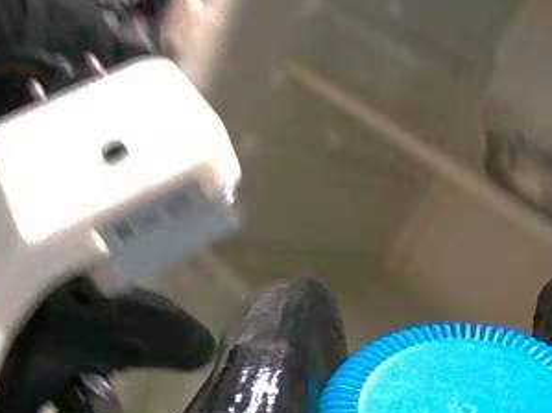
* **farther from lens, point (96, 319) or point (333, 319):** point (96, 319)
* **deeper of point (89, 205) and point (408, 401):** point (89, 205)
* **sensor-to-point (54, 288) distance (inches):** 7.4
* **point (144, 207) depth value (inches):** 6.8
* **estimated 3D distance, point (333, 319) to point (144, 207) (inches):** 3.6
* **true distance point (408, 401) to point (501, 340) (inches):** 0.5
